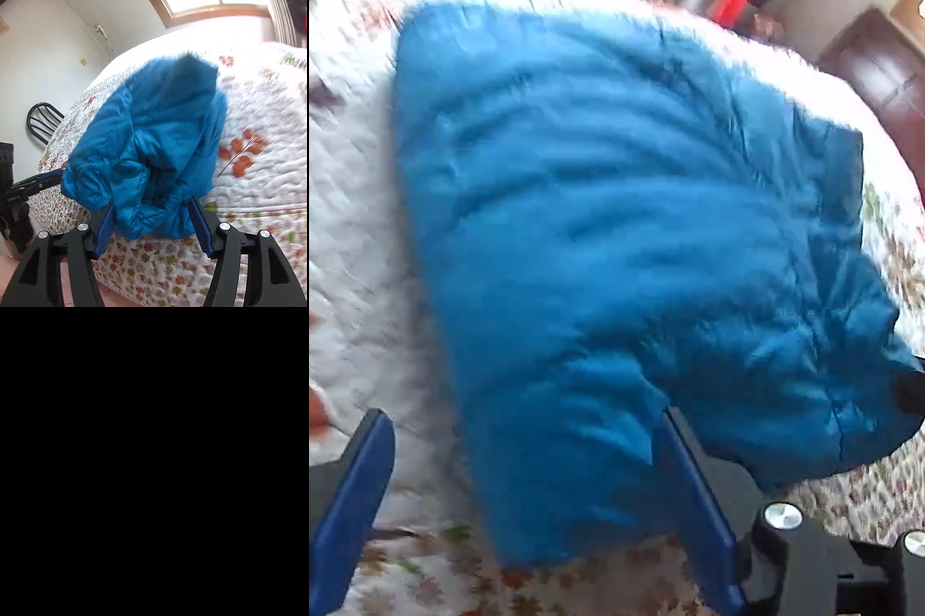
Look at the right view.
**Check if the spot at pixel (724,75) is closer to camera than the blue puffer jacket located at (628,250). Write 1 for yes and 0 for no.**
0

**Which is farther away in this picture, the spot at pixel (577,435) or the spot at pixel (917,343)?**
the spot at pixel (917,343)

**which one is more distant the spot at pixel (477,39) or the spot at pixel (405,378)**
the spot at pixel (477,39)

